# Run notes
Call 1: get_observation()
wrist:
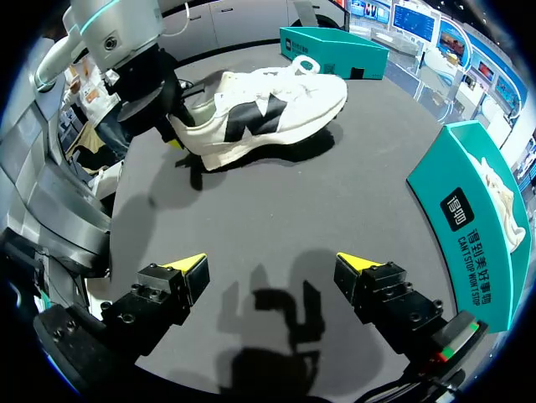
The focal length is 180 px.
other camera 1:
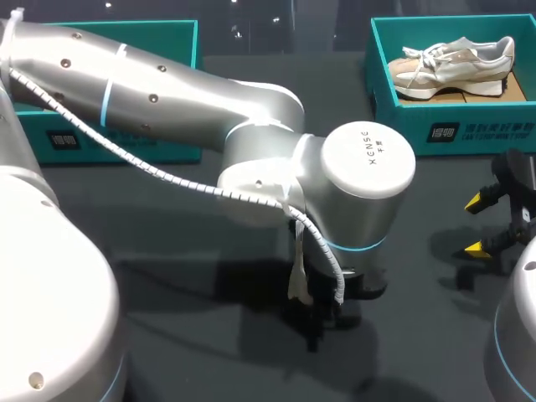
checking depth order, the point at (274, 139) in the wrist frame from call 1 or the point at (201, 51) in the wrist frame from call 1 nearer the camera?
point at (274, 139) in the wrist frame from call 1
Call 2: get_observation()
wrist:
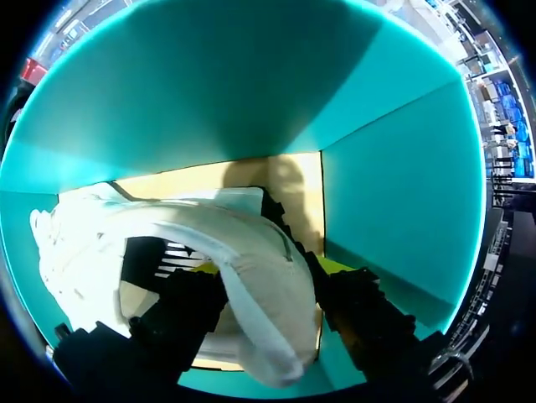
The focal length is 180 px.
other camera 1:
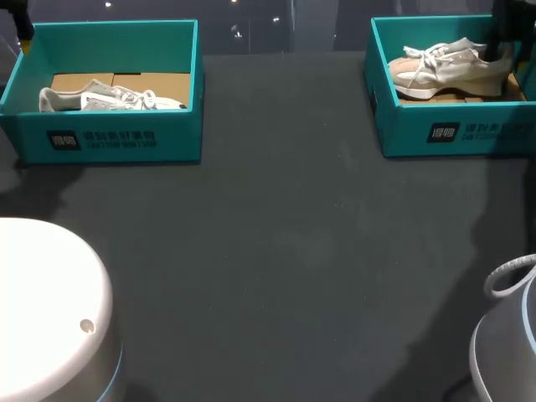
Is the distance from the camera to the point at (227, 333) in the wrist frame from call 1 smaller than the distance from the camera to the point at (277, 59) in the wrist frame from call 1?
yes
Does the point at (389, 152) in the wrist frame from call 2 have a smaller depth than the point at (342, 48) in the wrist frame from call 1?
yes
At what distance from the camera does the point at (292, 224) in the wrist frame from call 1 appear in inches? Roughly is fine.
10
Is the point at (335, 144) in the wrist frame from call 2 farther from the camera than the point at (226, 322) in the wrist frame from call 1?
no
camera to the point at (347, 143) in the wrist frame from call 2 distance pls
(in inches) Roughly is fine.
4
